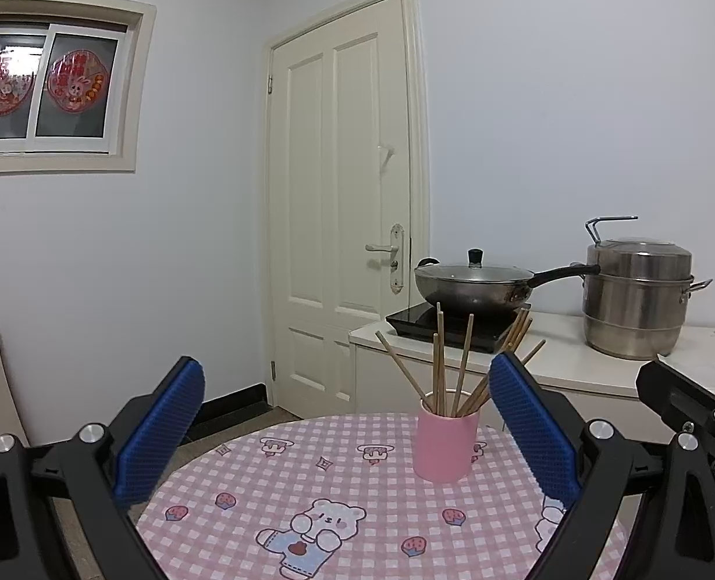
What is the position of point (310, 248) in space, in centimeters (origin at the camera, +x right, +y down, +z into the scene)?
(-21.3, -18.7, 161.2)

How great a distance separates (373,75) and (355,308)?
0.962 meters

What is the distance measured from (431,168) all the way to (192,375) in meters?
1.205

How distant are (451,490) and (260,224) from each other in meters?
1.653

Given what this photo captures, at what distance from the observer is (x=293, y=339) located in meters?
1.781

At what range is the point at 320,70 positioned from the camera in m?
1.427

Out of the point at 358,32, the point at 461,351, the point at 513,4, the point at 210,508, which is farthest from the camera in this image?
the point at 358,32

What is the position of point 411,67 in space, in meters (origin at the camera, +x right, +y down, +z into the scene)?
(0.205, -0.819, 1.138)

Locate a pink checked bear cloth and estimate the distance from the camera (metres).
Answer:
(344, 552), 0.307 metres

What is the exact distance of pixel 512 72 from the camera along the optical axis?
0.924 m

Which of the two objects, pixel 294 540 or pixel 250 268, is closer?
pixel 294 540

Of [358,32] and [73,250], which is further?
[358,32]

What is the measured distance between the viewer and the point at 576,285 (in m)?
0.944

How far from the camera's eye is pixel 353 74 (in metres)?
1.317

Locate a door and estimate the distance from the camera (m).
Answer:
[344,199], 1.446 m

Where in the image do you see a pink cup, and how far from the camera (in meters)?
(445, 447), 0.412 meters

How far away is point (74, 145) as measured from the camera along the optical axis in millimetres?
1105

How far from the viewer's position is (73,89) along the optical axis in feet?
3.381

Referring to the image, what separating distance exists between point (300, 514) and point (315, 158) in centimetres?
143.3

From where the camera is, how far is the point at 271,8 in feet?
5.159
